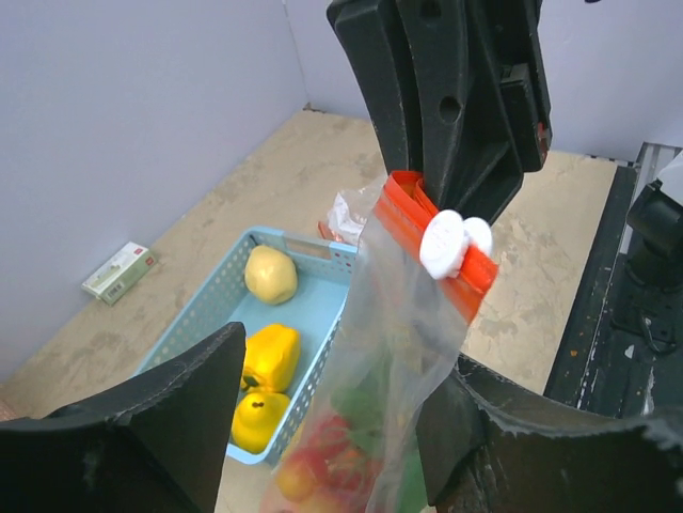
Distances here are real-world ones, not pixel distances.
Measured point to point, the point at x=647, y=90 and the point at x=312, y=221 are 58.4 centimetres apart.
Of the point at x=495, y=24 and the point at x=204, y=166, the one with the larger depth is the point at x=204, y=166.
The point at x=342, y=226 sits 63.3 centimetres from the camera.
Seen from the camera, the point at x=647, y=90 lies at a depth of 65.3 centimetres.
The scene depth at the point at x=312, y=221 is 74.6 centimetres.
In this image, the depth of the point at x=66, y=124 is roughly 62.1 centimetres.
The distance from the camera to the point at x=107, y=322 comes out to 67.7 centimetres.
The distance separating the point at x=495, y=24 and the point at x=107, y=322 is roughly 71.4 centimetres.
